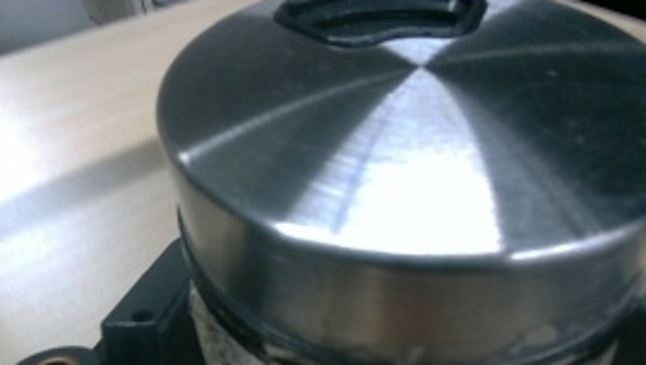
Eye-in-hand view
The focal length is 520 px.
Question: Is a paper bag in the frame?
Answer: No

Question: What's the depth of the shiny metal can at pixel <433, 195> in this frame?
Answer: 5.3 cm

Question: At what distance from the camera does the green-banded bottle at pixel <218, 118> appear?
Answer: Not in frame

